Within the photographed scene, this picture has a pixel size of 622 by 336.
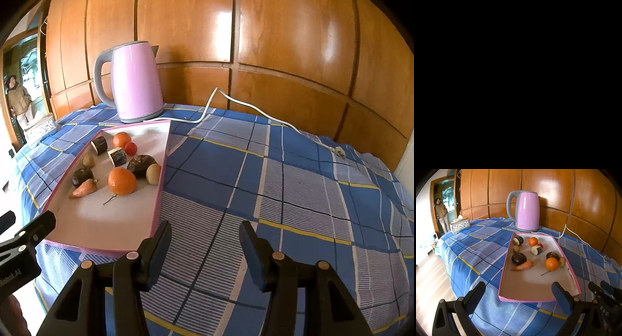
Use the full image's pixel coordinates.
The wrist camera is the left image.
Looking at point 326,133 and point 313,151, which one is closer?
point 313,151

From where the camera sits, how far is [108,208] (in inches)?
7.59

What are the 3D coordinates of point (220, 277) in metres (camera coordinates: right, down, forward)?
(0.014, 0.109, 0.136)

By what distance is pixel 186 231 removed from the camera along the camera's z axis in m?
0.18

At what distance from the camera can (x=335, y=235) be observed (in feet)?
0.56

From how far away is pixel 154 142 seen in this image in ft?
1.08

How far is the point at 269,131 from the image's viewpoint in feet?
1.33

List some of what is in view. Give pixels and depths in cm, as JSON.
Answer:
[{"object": "pink-rimmed white tray", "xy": [161, 171], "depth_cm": 21.2}, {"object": "pink electric kettle", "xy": [136, 81], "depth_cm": 36.8}, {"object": "small red fruit", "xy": [131, 148], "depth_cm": 28.4}]

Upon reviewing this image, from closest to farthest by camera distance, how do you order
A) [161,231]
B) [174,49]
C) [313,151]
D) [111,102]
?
[161,231]
[313,151]
[111,102]
[174,49]

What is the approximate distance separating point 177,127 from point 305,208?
0.33m

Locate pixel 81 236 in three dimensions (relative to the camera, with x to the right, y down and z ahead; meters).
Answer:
(-0.167, 0.087, 0.153)

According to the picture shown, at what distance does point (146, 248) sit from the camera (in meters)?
0.08

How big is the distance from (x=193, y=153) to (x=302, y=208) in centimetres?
21.6

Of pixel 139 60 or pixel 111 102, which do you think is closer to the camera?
pixel 139 60

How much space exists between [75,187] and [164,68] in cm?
50.5

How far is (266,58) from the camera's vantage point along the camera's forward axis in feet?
1.25

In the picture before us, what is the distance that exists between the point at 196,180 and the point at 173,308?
0.597 ft

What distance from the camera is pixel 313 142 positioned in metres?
0.34
